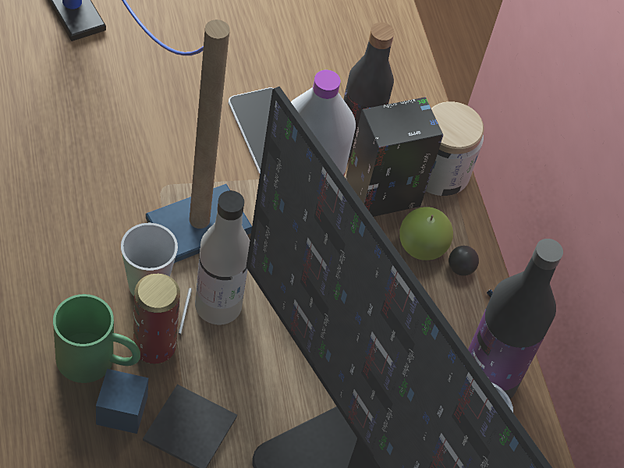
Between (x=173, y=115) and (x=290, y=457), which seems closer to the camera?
(x=290, y=457)

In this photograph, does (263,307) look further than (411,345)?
Yes

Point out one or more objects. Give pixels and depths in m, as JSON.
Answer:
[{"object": "can", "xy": [156, 317], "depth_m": 1.644}, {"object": "bottle", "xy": [517, 320], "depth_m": 1.605}]

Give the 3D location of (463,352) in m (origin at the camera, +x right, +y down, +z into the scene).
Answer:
(0.135, 0.106, 1.257)

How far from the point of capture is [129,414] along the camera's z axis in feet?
5.412

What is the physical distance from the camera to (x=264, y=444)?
1689mm

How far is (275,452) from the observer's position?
66.34 inches

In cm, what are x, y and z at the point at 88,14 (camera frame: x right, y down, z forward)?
(-31.9, -31.4, 202.1)

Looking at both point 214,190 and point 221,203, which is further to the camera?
point 214,190

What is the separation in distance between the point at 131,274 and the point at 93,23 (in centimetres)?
45.4

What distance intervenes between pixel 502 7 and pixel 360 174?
0.734 meters

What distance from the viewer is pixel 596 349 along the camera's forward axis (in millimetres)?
2244

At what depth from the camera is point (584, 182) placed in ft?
7.253

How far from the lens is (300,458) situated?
1.685 meters

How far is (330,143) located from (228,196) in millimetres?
140

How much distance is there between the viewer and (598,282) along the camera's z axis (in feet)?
7.233

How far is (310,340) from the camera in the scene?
157.7cm

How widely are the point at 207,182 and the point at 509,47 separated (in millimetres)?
878
